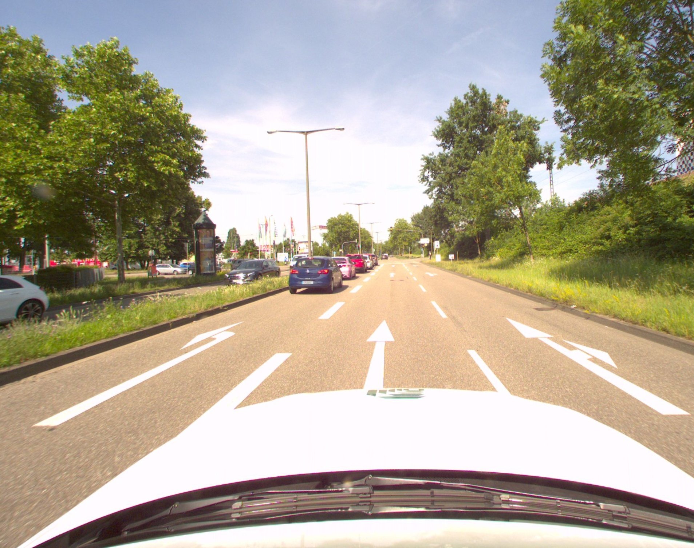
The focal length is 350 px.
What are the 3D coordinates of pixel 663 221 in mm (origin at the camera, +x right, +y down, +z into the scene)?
(13474, -2169, 13325)

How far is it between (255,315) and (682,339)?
8.66m

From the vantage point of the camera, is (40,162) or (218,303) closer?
(218,303)

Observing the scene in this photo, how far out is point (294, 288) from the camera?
46.8 ft

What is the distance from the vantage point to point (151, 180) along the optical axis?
61.5 feet

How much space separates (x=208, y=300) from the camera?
1029 cm

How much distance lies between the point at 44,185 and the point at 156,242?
199 feet

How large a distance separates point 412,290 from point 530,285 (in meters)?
4.70

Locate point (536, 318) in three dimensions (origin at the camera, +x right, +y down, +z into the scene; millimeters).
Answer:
(4267, 999, 7517)

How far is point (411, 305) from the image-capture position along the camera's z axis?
10.4 meters

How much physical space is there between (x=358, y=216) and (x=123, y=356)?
180 ft

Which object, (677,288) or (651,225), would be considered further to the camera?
(651,225)

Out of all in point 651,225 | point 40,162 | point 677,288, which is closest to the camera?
point 677,288

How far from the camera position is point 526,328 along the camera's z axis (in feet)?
21.9

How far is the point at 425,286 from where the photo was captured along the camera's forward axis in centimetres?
1645

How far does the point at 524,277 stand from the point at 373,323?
8512 millimetres

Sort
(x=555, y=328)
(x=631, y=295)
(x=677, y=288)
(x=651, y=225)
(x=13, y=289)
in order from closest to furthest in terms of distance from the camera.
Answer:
1. (x=555, y=328)
2. (x=631, y=295)
3. (x=677, y=288)
4. (x=13, y=289)
5. (x=651, y=225)

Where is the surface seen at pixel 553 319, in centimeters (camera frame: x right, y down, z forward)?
(462, 100, 742)

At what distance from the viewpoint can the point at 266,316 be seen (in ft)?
30.2

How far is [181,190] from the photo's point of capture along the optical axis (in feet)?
77.3

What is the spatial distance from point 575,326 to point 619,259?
923 cm

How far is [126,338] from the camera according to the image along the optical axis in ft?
22.3
